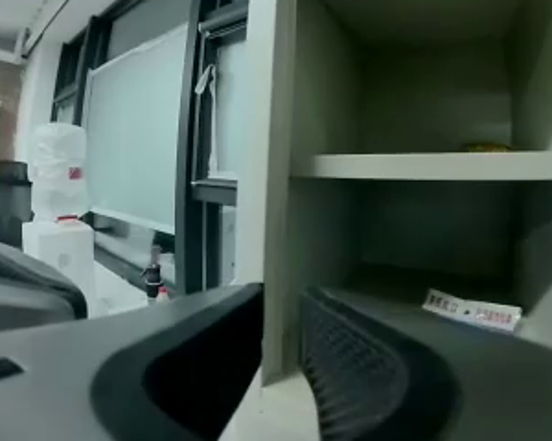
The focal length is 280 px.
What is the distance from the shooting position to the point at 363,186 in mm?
572

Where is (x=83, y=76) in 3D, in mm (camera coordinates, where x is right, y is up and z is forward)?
(-1851, 1263, 2088)

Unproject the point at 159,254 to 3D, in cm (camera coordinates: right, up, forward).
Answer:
(-73.0, -23.2, 172.6)

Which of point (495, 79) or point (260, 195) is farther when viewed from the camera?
point (495, 79)

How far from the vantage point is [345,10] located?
0.32 m

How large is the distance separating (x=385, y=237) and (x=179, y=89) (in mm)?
1360

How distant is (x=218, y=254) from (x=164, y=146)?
0.69 meters

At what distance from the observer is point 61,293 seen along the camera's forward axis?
10.6 cm

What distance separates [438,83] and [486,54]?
0.11m

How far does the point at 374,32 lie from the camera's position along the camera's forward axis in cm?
38.8

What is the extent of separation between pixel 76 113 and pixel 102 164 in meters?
0.69

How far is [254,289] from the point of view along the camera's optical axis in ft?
0.37

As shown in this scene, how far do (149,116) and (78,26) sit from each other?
2.05 meters

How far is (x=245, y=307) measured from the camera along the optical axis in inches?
4.08

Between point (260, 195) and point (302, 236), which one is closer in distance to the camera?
point (260, 195)

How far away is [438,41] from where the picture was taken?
0.40 m

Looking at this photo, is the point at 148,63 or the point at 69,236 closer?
the point at 69,236

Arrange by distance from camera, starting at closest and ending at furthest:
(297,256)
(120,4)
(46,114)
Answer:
(297,256) → (120,4) → (46,114)

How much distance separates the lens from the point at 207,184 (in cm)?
125.9

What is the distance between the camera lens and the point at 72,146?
112.4 centimetres

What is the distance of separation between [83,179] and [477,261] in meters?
1.56

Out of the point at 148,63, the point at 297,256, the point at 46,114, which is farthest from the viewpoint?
the point at 46,114

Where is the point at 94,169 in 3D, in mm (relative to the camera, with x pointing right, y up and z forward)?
(-1538, 363, 2107)
